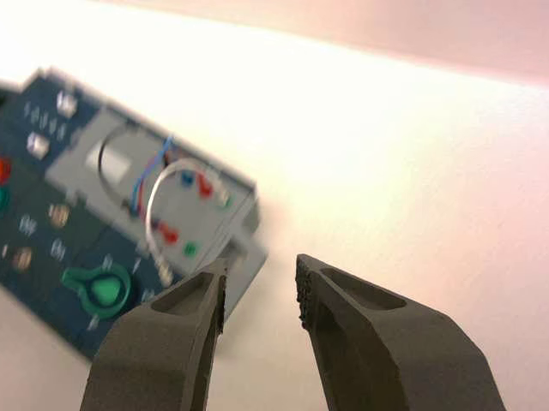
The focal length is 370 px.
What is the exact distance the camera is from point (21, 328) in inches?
15.41

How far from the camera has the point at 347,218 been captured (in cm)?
44.1

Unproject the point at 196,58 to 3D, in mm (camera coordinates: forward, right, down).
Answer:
(524, -115, -216)

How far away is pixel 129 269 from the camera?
1.088 feet

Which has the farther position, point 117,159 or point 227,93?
point 227,93

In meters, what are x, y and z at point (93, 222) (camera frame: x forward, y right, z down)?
(0.348, -0.180, 0.017)

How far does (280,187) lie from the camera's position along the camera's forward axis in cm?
45.4

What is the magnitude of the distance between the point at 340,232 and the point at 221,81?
267 mm

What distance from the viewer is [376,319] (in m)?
0.085

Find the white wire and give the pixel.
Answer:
[149,209]

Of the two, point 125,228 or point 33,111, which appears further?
point 33,111

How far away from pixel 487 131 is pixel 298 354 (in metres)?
0.362

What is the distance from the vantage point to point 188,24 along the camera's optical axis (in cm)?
54.8

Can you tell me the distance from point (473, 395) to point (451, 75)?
52.6 centimetres

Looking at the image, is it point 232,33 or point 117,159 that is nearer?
point 117,159

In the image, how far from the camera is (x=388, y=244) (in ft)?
1.412

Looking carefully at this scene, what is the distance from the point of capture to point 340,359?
0.358 feet

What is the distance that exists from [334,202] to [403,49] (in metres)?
0.244

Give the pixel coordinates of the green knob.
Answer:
[105,289]
